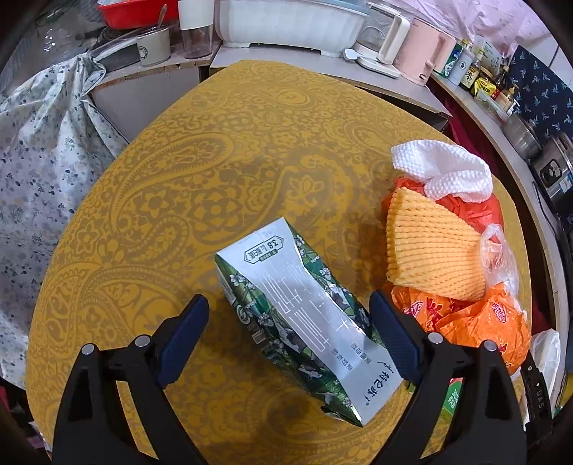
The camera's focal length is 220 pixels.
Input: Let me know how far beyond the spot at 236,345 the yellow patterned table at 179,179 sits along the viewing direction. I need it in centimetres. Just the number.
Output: 4.7
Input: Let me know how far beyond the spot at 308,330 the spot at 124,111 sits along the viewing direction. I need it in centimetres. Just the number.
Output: 31.1
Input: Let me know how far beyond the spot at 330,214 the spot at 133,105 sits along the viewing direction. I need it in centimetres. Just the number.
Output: 21.1
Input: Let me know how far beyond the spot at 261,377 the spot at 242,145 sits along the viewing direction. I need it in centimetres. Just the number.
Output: 8.1
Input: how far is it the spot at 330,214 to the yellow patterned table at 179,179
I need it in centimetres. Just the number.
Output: 13.7
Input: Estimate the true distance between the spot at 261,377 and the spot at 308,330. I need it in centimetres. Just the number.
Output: 6.8
